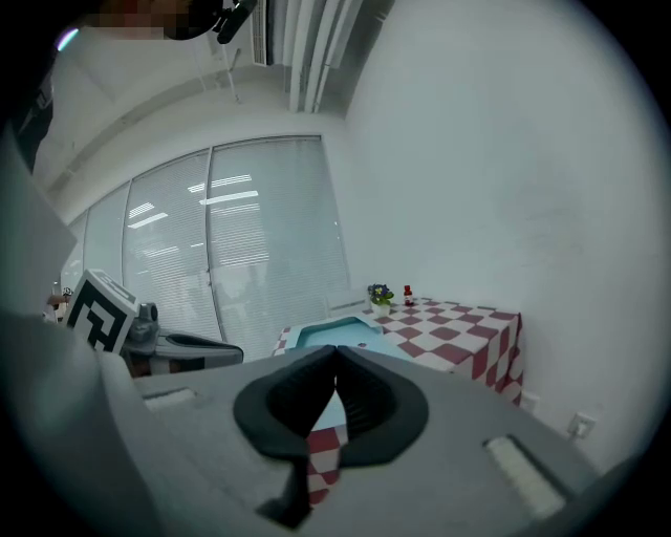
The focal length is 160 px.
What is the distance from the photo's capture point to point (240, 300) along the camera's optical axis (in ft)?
3.553

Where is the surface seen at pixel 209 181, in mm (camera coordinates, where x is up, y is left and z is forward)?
(764, 1120, 1047)

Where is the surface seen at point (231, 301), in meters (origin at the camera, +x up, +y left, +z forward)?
(-0.250, 0.815, 1.066)

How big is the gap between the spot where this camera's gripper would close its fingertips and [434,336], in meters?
0.443

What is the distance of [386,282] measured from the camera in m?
1.177

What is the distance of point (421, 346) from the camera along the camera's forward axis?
0.369 m

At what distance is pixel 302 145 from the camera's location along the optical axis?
125.4 centimetres

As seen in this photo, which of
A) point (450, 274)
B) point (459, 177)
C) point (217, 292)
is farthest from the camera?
point (217, 292)

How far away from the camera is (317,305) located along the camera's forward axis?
3.983 ft

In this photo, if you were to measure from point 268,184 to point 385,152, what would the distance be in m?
0.942

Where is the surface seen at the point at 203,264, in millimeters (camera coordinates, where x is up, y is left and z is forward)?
(34, 1045, 1019)

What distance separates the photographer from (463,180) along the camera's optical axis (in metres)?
0.479

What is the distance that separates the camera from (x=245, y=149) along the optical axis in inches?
44.44

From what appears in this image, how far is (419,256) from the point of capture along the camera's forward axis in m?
0.813

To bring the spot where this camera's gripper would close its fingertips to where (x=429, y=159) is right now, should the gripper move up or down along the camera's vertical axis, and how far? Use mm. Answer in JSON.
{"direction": "up", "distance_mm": 580}

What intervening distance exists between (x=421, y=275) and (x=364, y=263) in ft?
1.813

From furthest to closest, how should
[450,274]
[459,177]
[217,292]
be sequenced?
[217,292]
[450,274]
[459,177]

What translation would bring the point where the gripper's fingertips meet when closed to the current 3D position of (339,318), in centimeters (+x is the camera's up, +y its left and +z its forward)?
(-16.3, -1.6, 56.6)

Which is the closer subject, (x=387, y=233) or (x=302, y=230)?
(x=387, y=233)

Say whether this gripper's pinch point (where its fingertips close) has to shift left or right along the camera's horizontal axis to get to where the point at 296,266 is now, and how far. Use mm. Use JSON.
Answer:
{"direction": "left", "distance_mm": 310}

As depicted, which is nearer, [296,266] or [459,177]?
[459,177]

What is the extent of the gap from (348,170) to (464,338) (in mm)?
1501

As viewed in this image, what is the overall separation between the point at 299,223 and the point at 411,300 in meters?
0.976

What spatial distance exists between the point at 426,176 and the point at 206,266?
1.577m

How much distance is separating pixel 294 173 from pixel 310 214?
41.7cm

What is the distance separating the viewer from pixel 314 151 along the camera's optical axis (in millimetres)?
1275

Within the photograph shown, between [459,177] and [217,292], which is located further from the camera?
[217,292]
